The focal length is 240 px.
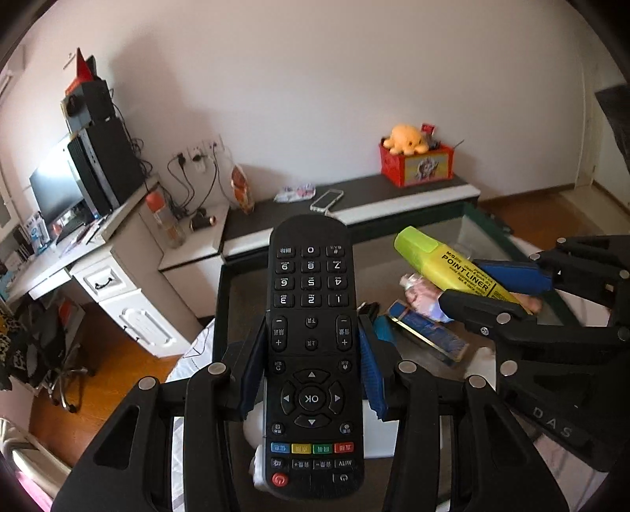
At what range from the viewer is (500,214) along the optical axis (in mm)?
1289

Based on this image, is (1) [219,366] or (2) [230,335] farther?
(2) [230,335]

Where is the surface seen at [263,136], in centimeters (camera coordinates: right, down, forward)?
(-20.0, -53.8, 95.7)

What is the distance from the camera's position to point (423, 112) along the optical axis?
962mm

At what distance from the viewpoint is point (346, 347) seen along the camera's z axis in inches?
3.78

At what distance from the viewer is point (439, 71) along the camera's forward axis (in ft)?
2.676

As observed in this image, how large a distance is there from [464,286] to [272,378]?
0.345 feet

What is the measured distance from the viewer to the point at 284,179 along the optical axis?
3.609ft

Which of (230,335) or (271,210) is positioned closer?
(230,335)

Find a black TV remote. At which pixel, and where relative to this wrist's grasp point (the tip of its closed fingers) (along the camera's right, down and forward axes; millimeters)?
(312, 354), offset (2, 4, -36)

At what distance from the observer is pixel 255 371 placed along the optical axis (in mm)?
83

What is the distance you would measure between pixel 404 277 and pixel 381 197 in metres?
0.831

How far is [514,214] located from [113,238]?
7.371ft

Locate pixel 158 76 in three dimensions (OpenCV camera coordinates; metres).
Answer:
(-0.652, -0.795, 0.671)

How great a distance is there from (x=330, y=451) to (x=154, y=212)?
3.216 feet

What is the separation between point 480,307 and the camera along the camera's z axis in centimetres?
9.3

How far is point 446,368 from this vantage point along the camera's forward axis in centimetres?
15.2

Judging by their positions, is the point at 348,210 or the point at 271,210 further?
the point at 271,210
